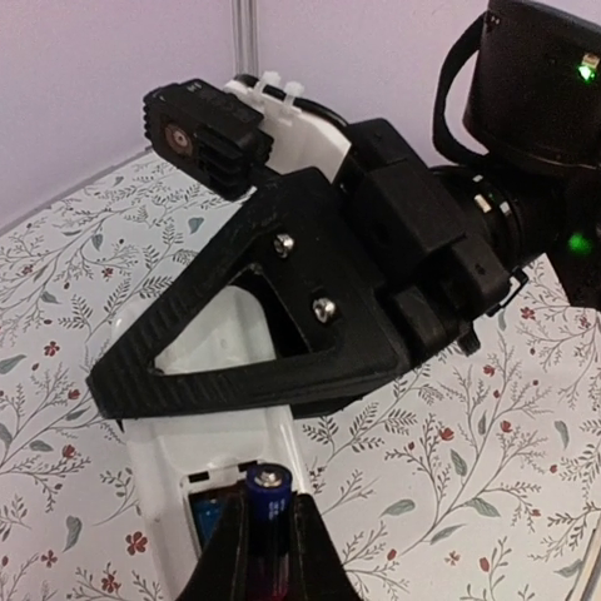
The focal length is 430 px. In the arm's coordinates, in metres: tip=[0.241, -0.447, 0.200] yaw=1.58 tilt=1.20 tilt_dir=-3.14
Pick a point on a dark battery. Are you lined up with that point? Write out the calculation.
Dark battery: at (267, 481)
Going straight down, the gripper lands at: (269, 515)
Offset right in the picture ~ -0.001 m
Offset up in the picture ~ 0.005 m
Picture right, in the arm's axes = (cos(yaw), sin(yaw)) = (cos(1.58), sin(1.58)) = (-0.009, 1.000)
Picture up, in the arm's axes = (-sin(yaw), cos(yaw)) = (-1.000, -0.009)
Move = offset right * picture right + offset up * picture up = -0.001 * (-0.009, 1.000) + 0.005 * (-1.000, -0.009) = (-0.005, -0.001) m
Goal = tip + move = (0.241, -0.447) + (-0.005, -0.001) = (0.236, -0.448) m
Distance to move = sqrt((-0.005)**2 + (-0.001)**2) = 0.005 m
Lined up (within 0.02 m)? 0.005 < 0.02, so yes
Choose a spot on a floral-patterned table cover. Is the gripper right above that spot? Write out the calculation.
Floral-patterned table cover: at (462, 478)
Going straight down, the gripper lands at: (269, 515)
Offset right in the picture ~ 0.149 m
Offset up in the picture ~ 0.069 m
Picture right, in the arm's axes = (cos(yaw), sin(yaw)) = (cos(1.58), sin(1.58)) = (-0.009, 1.000)
Picture up, in the arm's axes = (-sin(yaw), cos(yaw)) = (-1.000, -0.009)
Move = offset right * picture right + offset up * picture up = 0.149 * (-0.009, 1.000) + 0.069 * (-1.000, -0.009) = (-0.070, 0.148) m
Goal = tip + move = (0.241, -0.447) + (-0.070, 0.148) = (0.171, -0.299) m
Distance to move = sqrt((-0.070)**2 + 0.148**2) = 0.164 m
Lined up (within 0.02 m)? 0.164 >= 0.02, so no
